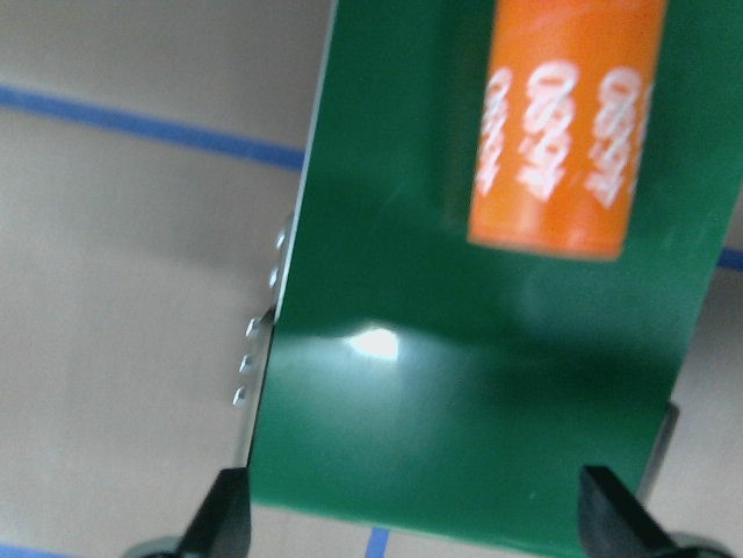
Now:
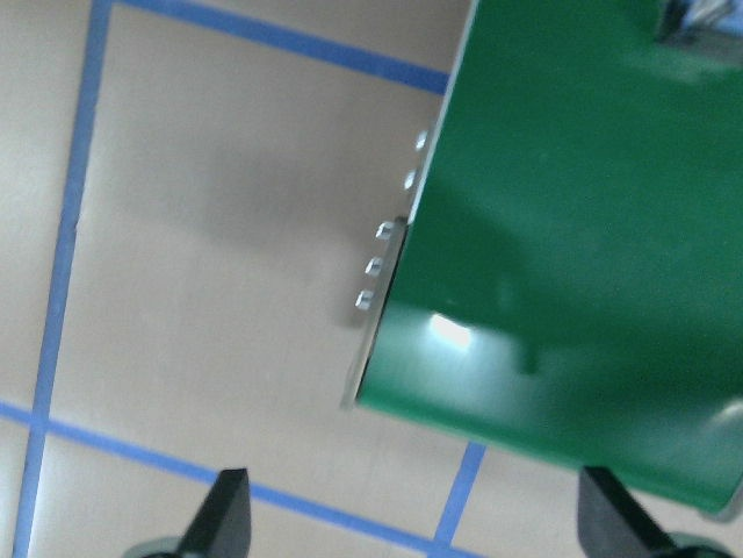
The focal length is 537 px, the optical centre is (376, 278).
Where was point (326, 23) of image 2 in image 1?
[187, 114]
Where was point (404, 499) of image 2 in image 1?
out of view
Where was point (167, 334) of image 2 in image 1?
[51, 439]
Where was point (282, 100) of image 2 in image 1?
[149, 192]
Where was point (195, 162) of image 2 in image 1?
[62, 260]
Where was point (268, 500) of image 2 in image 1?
out of view
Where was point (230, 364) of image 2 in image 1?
[123, 463]
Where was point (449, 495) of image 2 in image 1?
out of view
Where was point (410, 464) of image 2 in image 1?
[322, 542]
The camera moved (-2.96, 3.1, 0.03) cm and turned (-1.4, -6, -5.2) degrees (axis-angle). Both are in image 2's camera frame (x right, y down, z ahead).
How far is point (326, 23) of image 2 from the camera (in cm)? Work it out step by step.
Same point in image 1: (187, 114)
Lens distortion: small
Without the rotation = (187, 114) rotated by (1.4, 6, 5.2) degrees = (263, 91)
Parallax in y = 91 - 23 = 68 px
Pixels from centre = 91 - 278 = -187 px
Depth = (focal length * move down - pixels from centre * move ahead) / parallax = (537 * 3.1 - (-187) * 0.03) / 68 = (1664.7 - (-5.61)) / 68 = 1670.31 / 68 = 24.6 cm
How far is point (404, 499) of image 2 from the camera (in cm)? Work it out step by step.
Same point in image 1: out of view, so can't triangulate
Depth ~ 29.8 cm
